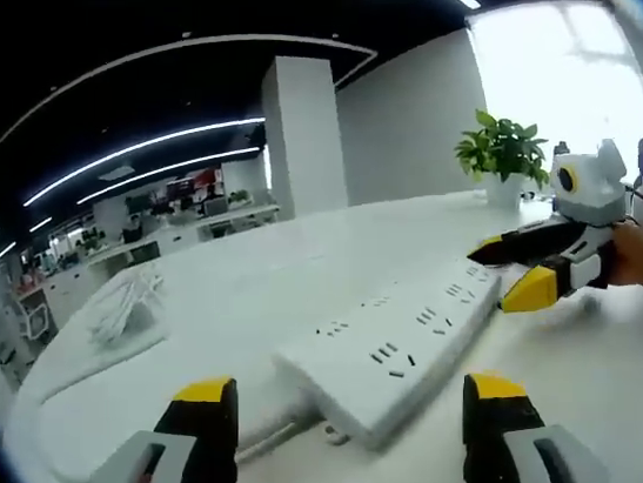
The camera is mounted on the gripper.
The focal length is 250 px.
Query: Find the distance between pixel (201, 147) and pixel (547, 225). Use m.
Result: Approx. 5.655 meters.
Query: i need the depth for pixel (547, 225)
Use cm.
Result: Approx. 18.0 centimeters.
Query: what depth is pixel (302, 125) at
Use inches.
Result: Approx. 105.6 inches.
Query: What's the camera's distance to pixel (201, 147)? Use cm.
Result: Approx. 464.2 centimeters.
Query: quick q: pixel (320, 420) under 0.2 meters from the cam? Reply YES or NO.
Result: YES.
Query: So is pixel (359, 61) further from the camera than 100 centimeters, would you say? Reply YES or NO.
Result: YES.
